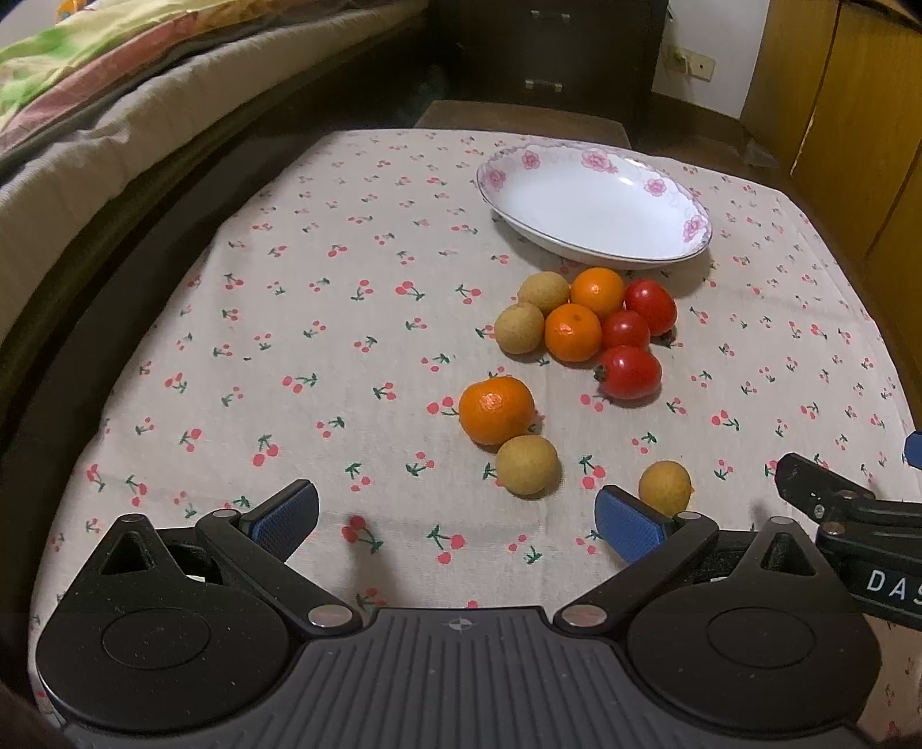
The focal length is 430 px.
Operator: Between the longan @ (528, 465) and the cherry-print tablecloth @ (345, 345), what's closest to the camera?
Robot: Looking at the longan @ (528, 465) and the cherry-print tablecloth @ (345, 345), the camera sits closer to the longan.
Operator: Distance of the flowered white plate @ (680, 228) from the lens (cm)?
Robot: From where the picture was taken, the flowered white plate @ (680, 228) is about 30.4 cm away.
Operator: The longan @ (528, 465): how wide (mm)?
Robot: Width-wise, the longan @ (528, 465) comes in at 28 mm.
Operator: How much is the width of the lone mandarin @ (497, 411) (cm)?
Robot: Edge to edge, the lone mandarin @ (497, 411) spans 3.5 cm.
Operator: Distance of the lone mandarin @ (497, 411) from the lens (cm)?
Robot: Measured from the camera, the lone mandarin @ (497, 411) is 19.0 cm away.
